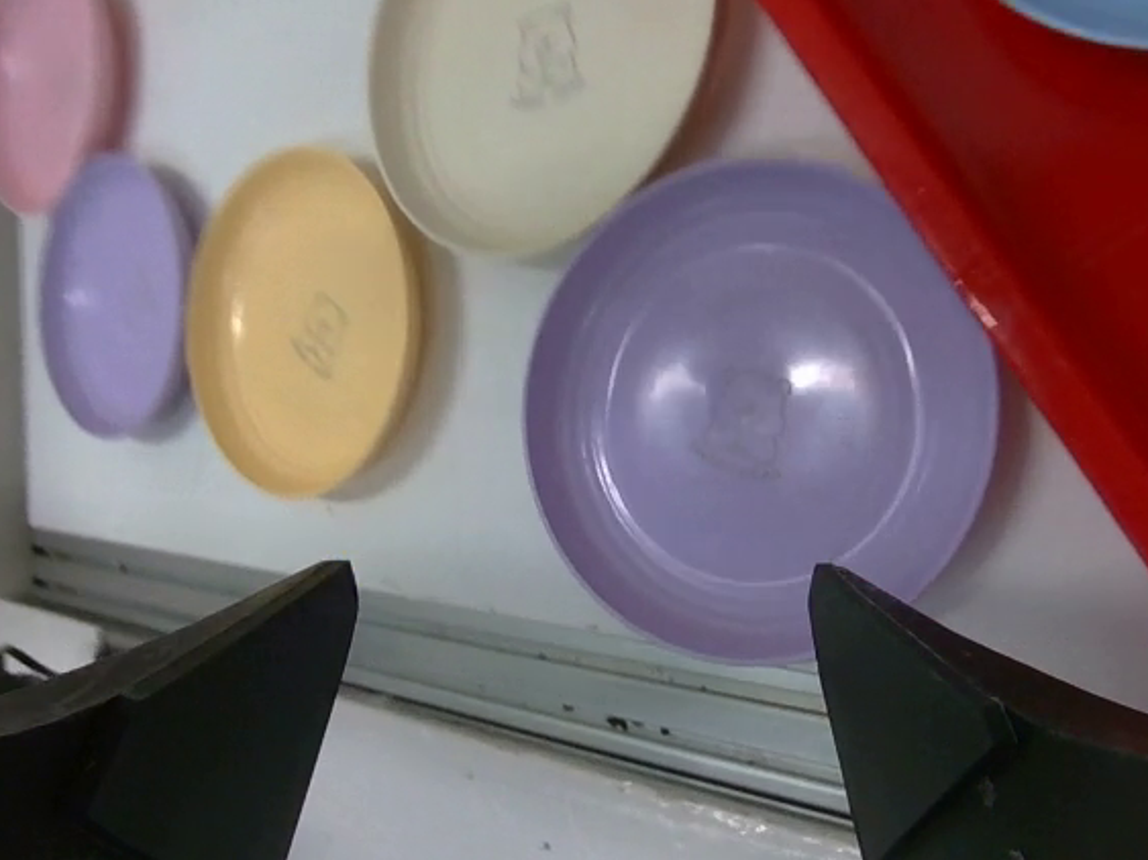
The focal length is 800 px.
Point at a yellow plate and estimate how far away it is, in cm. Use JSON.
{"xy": [302, 300], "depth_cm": 47.8}
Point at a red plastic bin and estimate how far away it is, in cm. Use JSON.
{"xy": [1069, 170], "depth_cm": 26.7}
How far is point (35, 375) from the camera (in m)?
0.676
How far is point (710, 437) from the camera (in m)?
0.344
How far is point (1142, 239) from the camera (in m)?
0.257
